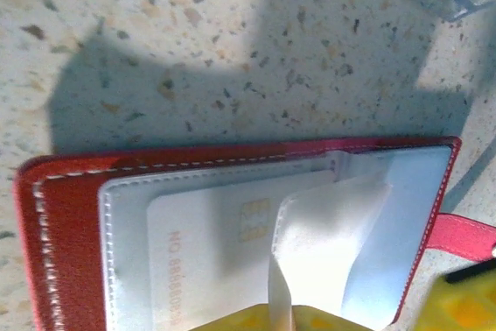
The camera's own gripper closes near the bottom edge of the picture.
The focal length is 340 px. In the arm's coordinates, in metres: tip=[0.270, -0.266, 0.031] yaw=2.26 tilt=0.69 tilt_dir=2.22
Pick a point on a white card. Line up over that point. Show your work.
White card: pixel (199, 259)
Spot straight below the gripper: (255, 295)
Error right in the picture ~ -0.015 m
Error up in the picture ~ 0.021 m
Picture right, in the arm's axes = (cos(yaw), sin(yaw)) = (cos(2.26), sin(2.26)) = (-0.636, 0.772)
Picture up, in the arm's axes = (-sin(yaw), cos(yaw)) = (-0.772, -0.636)
Move = error right * picture right + error up * picture up = -0.015 * (-0.636, 0.772) + 0.021 * (-0.772, -0.636) = (-0.007, -0.025) m
Target = tip + move = (0.270, -0.266) + (-0.007, -0.025) = (0.263, -0.291) m
Distance to move = sqrt((-0.007)**2 + (-0.025)**2) = 0.026 m
Lined up already (within 0.02 m)? 0.026 >= 0.02, so no
